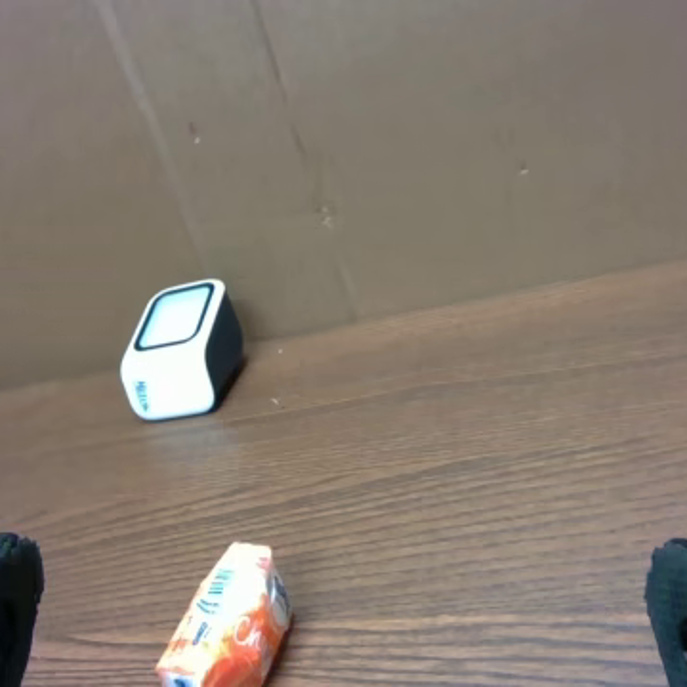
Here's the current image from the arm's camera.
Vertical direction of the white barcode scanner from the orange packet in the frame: up
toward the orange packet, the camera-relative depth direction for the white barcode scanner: closer
